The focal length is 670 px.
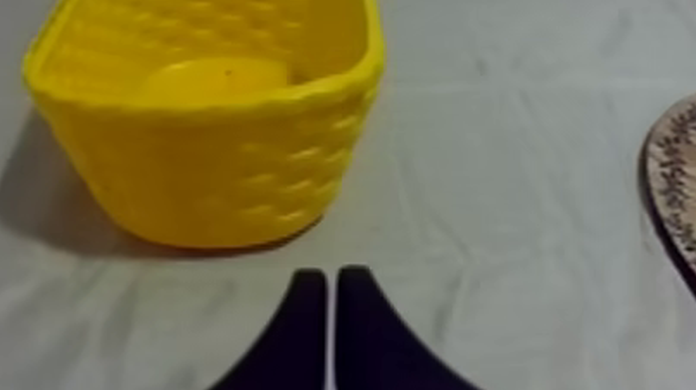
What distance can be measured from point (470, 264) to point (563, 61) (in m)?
0.261

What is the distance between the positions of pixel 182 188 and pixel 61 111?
7.2cm

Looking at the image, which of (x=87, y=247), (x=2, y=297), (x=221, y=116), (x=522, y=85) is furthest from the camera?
(x=522, y=85)

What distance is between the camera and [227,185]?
329 millimetres

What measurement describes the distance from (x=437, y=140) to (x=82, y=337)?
27.0cm

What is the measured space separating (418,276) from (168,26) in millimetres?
275

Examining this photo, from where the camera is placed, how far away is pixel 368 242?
0.391 metres

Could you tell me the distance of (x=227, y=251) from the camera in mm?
379

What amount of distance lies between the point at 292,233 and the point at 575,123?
24.6cm

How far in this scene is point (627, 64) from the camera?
0.560m

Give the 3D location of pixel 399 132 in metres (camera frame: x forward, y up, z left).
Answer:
(0.470, 0.044, -0.037)

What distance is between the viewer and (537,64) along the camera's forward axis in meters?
0.550

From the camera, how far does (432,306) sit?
35.9cm

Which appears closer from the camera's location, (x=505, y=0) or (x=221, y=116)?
(x=221, y=116)

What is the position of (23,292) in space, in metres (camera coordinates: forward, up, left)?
(0.343, -0.057, 0.182)

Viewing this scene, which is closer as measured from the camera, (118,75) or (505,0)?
(118,75)

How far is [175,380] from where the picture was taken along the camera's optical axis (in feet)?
1.028

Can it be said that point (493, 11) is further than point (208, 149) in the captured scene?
Yes

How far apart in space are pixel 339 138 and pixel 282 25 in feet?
0.655

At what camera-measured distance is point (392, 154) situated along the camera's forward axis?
453 mm

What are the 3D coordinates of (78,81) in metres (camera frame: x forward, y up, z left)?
(0.382, 0.068, 0.165)

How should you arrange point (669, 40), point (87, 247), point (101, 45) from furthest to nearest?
point (669, 40) > point (101, 45) > point (87, 247)

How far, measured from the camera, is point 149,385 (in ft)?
1.014
